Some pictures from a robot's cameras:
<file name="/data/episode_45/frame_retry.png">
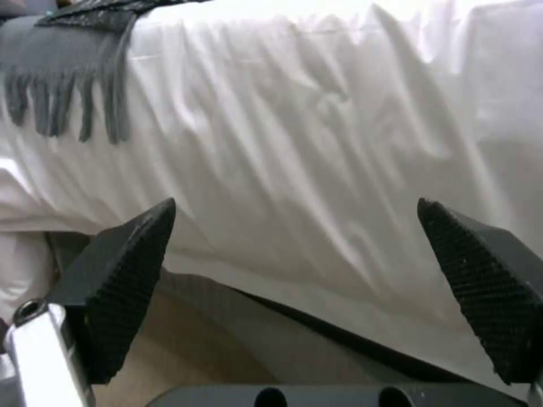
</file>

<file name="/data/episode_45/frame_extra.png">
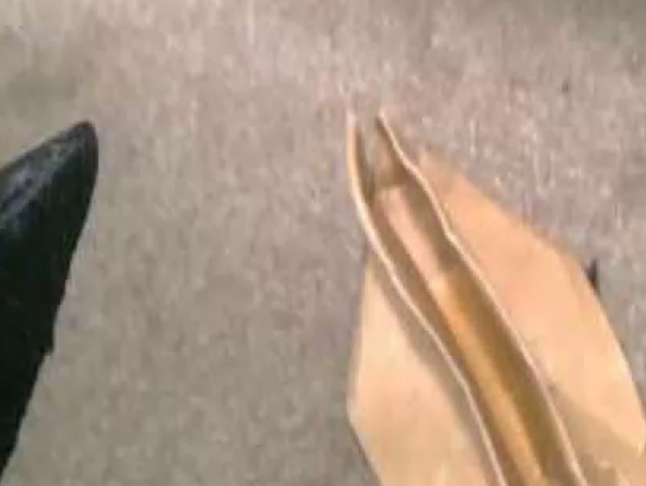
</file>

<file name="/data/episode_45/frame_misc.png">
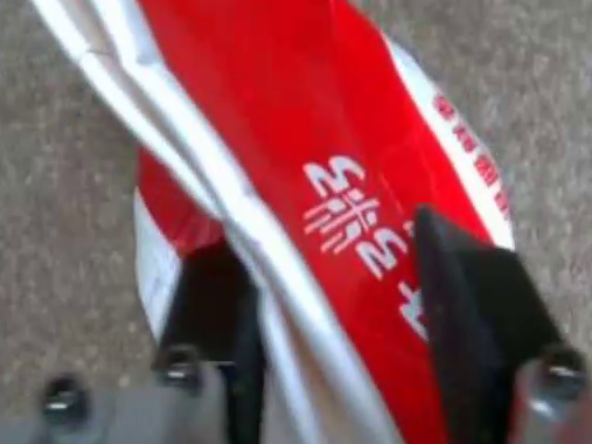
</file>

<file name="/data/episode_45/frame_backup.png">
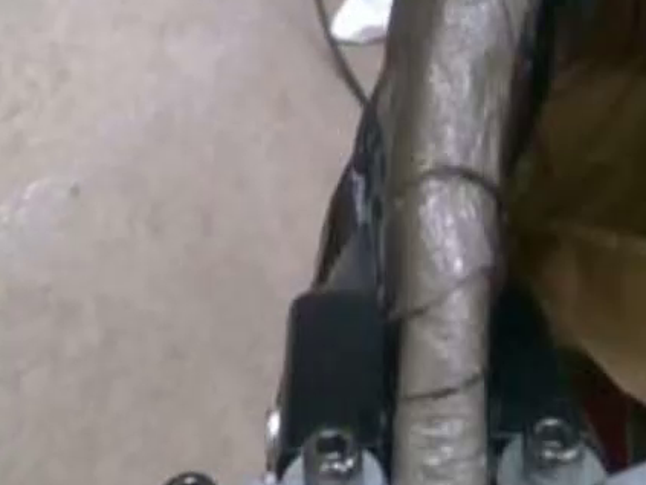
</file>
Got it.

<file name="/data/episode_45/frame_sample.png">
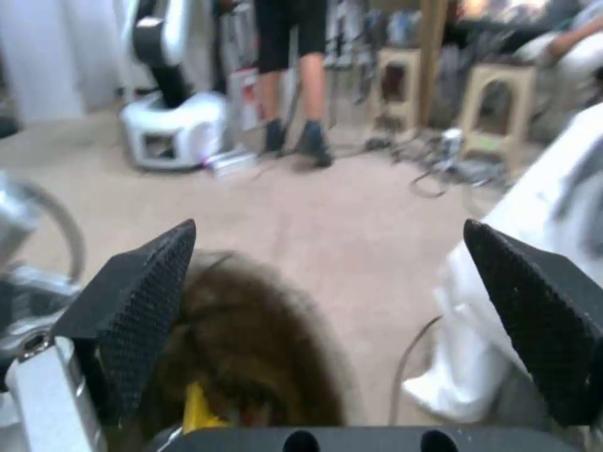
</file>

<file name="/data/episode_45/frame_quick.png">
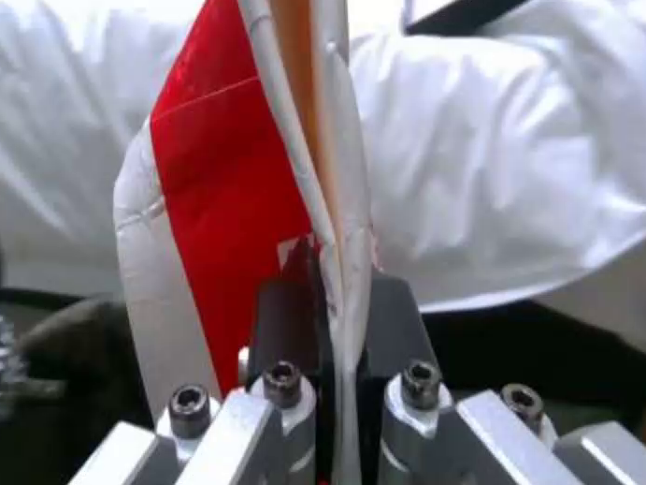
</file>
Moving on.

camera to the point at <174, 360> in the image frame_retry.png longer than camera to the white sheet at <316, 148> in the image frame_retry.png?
yes
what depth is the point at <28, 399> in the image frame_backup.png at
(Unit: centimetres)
53.2cm
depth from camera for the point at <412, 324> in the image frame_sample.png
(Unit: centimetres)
85.1cm
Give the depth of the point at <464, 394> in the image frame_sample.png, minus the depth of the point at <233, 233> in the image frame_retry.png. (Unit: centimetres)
25.5cm
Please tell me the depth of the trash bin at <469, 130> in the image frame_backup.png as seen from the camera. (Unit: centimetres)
11.8cm
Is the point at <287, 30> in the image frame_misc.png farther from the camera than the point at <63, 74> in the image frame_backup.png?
no
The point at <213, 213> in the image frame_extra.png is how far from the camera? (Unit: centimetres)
35.2cm
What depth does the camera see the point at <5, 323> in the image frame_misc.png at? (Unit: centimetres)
14.4cm
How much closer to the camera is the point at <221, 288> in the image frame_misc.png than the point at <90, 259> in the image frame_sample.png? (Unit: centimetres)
91.2cm
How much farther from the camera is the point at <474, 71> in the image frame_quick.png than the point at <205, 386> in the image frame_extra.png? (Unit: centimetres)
14.0cm
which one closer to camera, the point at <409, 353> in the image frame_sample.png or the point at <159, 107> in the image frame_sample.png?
the point at <409, 353> in the image frame_sample.png
